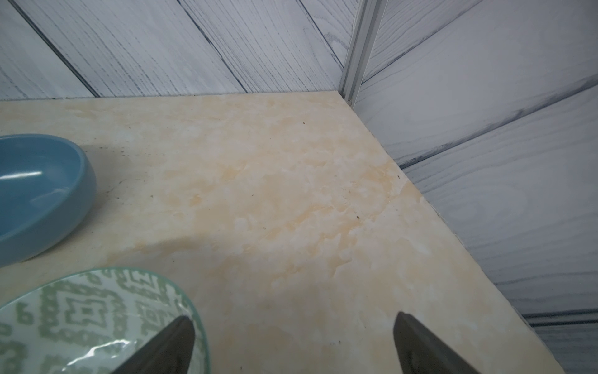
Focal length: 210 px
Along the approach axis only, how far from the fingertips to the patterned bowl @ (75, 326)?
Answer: 0.8 cm.
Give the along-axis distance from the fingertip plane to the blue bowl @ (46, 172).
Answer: 11.7 cm.
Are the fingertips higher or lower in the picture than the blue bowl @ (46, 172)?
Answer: Lower.
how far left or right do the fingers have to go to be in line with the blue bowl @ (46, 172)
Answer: Left by 23.0 cm.
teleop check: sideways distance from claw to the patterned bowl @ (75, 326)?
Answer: Left by 12.0 cm.
